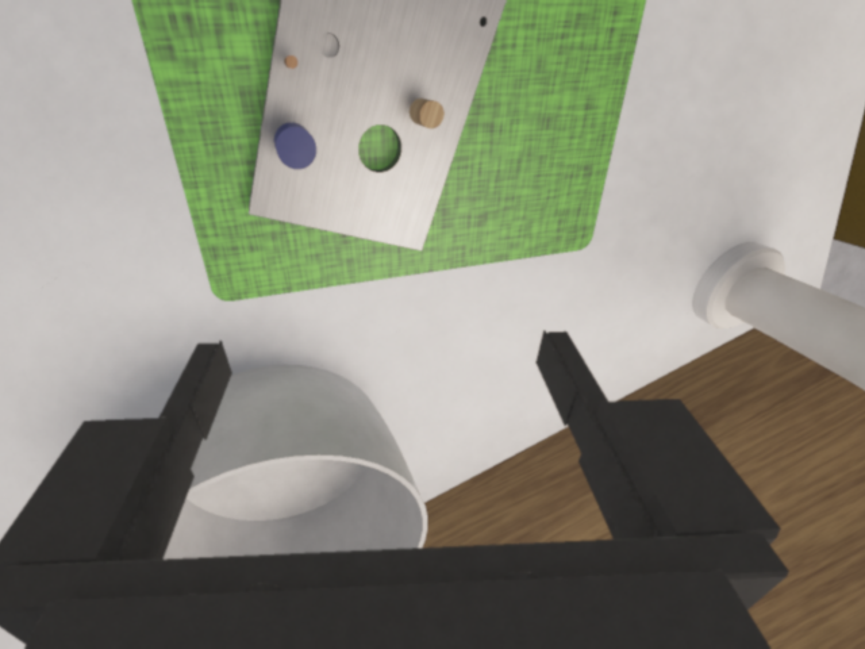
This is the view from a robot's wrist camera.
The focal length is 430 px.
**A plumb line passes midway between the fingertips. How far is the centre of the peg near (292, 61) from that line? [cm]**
6.6cm.

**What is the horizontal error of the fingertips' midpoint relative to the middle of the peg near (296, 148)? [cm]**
2.5cm.

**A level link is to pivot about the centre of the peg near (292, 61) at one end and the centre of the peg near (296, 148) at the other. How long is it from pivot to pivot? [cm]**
4.1cm.

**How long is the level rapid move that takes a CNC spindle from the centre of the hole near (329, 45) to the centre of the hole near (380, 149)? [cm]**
6.2cm.

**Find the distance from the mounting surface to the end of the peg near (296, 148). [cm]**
2.3cm.

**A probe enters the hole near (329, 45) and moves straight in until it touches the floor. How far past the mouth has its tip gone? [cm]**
0.5cm.

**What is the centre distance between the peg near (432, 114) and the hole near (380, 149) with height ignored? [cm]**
3.4cm.

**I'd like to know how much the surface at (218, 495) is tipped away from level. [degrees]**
0 deg.

